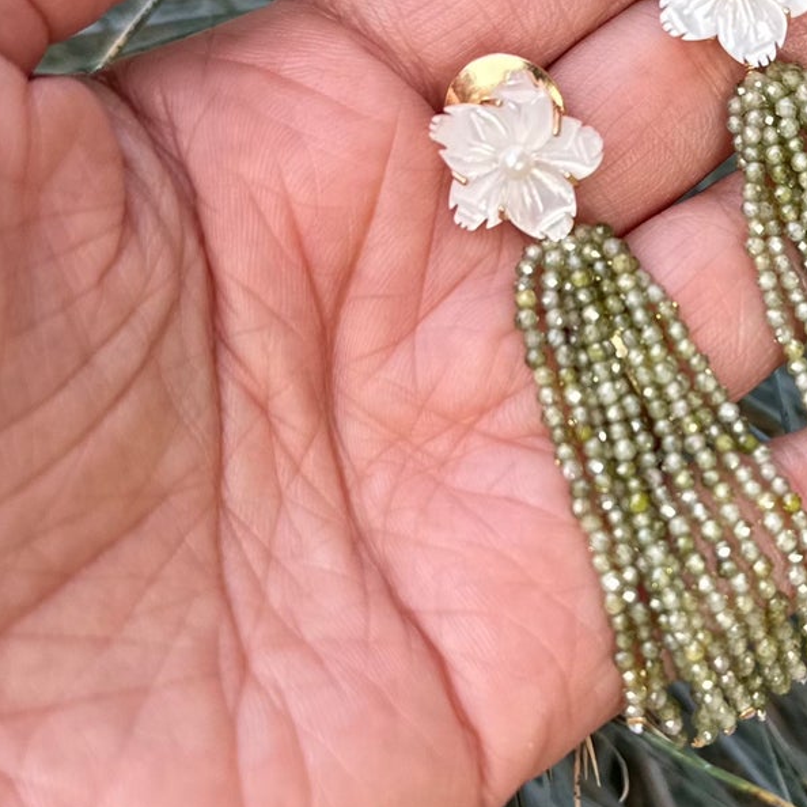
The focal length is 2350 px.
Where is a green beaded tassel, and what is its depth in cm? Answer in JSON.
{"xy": [673, 497], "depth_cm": 22.7}
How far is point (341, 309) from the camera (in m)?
0.224
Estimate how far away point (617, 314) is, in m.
0.229
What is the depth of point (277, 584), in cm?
21.4
